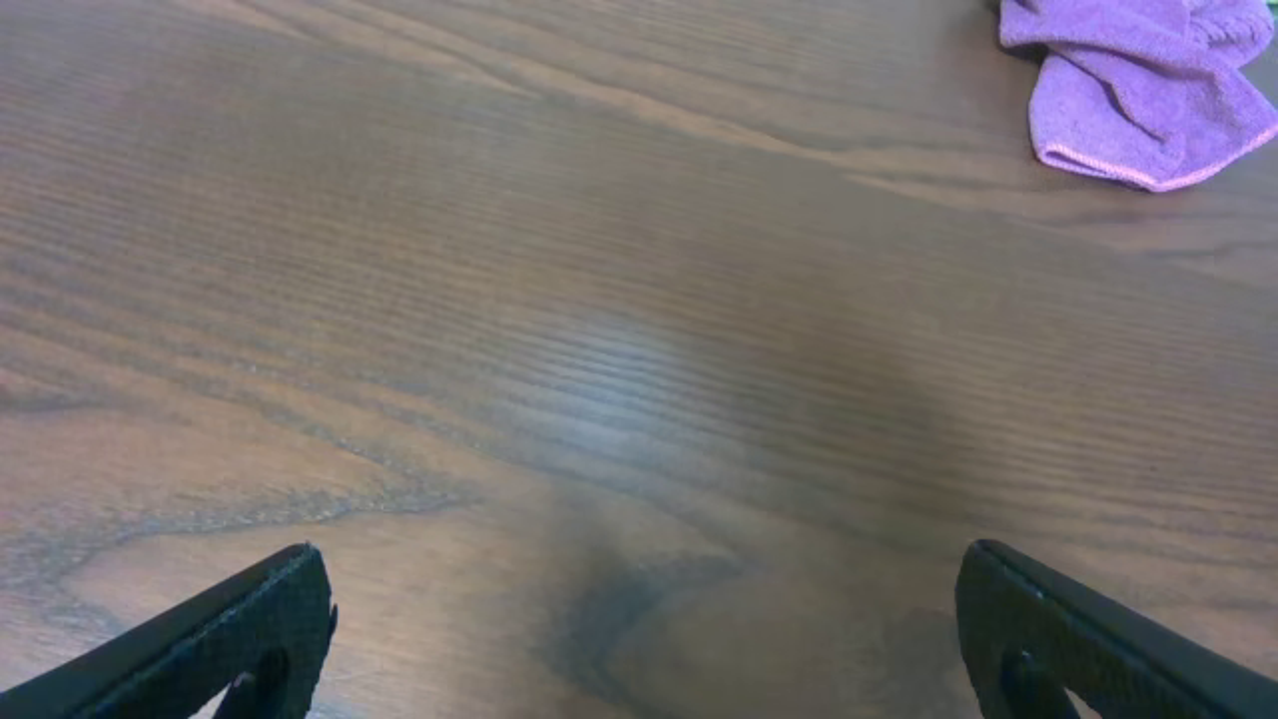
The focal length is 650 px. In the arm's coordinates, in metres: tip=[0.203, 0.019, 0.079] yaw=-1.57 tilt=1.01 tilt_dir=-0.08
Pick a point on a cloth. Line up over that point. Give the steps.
Cloth: pixel (1151, 112)
Where the gripper would land: (585, 675)
Error right in the image ≈ 0.267 m
Error up in the image ≈ 0.256 m
Image right, in the arm's axes = (cos(yaw), sin(yaw)) = (cos(-1.57), sin(-1.57)) = (0.001, -1.000)
Image up, in the arm's axes = (-sin(yaw), cos(yaw)) = (1.000, 0.001)
Move = error right · image right + error up · image up = 0.267 · (0.001, -1.000) + 0.256 · (1.000, 0.001) = (0.256, -0.267) m
New position = tip + move = (0.203, 0.019) + (0.256, -0.267) = (0.459, -0.248) m
Distance to move = √(0.256² + (-0.267)²) = 0.370 m
Lined up before the move (within 0.02 m)? 0.370 ≥ 0.02, so no
